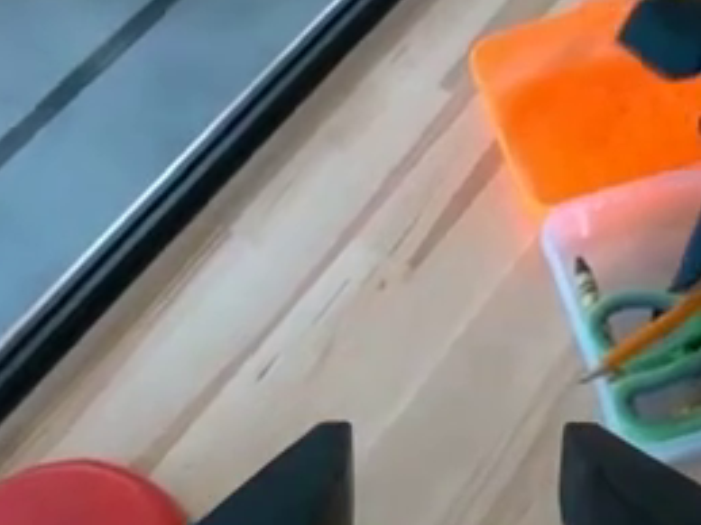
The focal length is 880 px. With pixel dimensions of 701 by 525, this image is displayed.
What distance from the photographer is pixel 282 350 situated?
18.21 inches

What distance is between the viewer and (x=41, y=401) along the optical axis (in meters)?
0.483

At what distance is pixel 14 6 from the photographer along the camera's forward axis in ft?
7.657

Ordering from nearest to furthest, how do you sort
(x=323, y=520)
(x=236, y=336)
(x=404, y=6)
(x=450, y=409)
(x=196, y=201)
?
(x=323, y=520) < (x=450, y=409) < (x=236, y=336) < (x=196, y=201) < (x=404, y=6)

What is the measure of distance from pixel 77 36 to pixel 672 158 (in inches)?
77.98

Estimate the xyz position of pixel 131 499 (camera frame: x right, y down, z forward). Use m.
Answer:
(-0.102, 0.110, 0.405)

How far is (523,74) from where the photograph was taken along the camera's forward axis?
52.1cm

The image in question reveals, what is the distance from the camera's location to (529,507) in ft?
1.252

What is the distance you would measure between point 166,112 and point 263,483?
1.946 metres

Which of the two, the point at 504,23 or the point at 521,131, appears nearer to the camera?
the point at 521,131

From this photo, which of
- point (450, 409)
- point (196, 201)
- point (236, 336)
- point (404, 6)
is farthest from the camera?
point (404, 6)

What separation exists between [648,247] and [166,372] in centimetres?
26.0

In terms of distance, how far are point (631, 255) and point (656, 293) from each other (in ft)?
0.122

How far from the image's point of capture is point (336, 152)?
1.753ft

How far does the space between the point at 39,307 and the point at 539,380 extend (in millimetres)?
283

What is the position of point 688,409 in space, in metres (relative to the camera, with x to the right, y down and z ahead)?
(0.148, 0.065, 0.376)

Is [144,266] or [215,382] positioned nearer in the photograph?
[215,382]

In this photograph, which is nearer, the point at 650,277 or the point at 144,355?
the point at 650,277

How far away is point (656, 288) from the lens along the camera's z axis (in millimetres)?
422

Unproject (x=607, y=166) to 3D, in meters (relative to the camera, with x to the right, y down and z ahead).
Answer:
(0.140, -0.052, 0.475)

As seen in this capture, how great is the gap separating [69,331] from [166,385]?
0.072 m

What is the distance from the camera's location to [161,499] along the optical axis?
40.9cm

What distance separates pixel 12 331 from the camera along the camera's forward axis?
49.9cm
